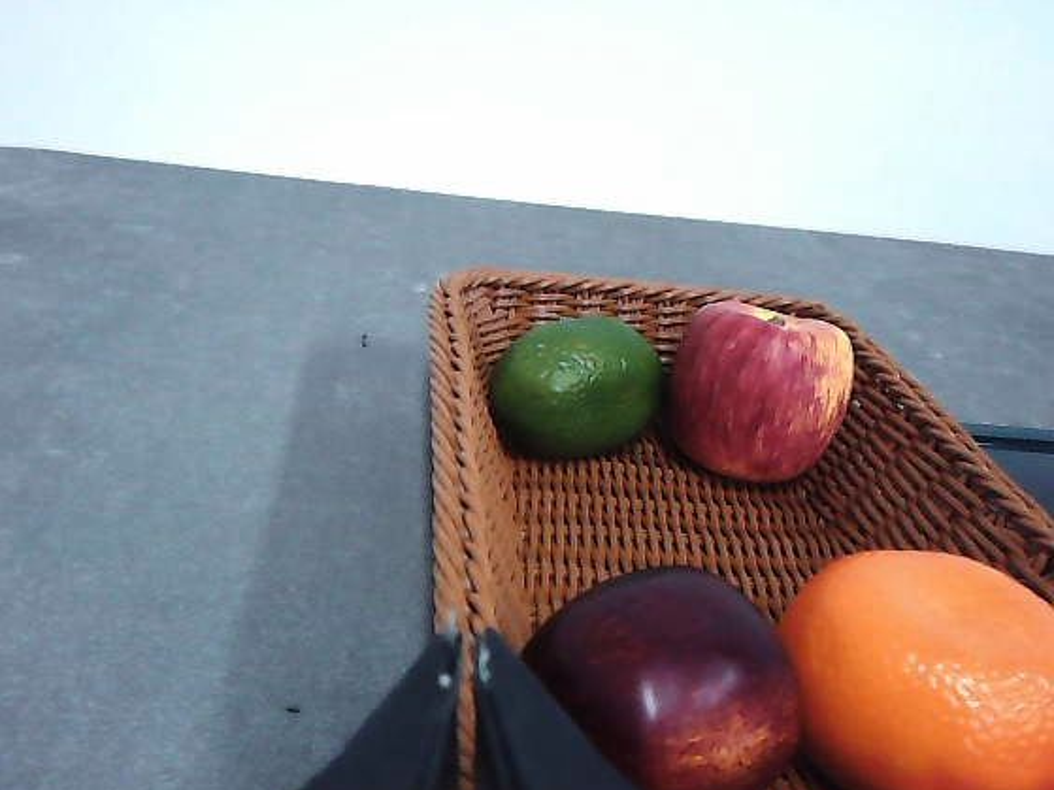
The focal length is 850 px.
- Width of the red apple at (762, 378) please. [centimetres]
- 6.8 cm
- Tell which is farther away: the orange at (922, 651) or the basket at (528, 528).
- the basket
- How far is the red apple at (762, 378) from where the picture was taken? [centimetres]
- 32.8 cm
